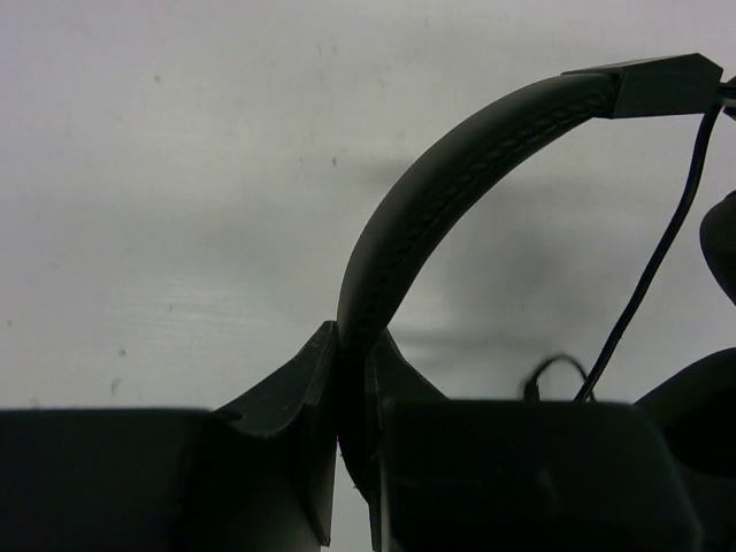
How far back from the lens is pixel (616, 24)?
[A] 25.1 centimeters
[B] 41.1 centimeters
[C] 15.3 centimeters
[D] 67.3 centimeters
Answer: A
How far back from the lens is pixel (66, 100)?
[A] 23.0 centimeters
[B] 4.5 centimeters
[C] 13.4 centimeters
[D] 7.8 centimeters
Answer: A
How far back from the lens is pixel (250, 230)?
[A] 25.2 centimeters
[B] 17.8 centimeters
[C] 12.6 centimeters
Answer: A
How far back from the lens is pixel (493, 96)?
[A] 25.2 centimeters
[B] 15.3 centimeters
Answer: A
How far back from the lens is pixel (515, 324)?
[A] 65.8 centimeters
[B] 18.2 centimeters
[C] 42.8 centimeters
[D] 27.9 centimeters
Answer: D
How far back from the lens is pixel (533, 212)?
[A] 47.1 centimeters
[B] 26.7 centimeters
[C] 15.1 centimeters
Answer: B
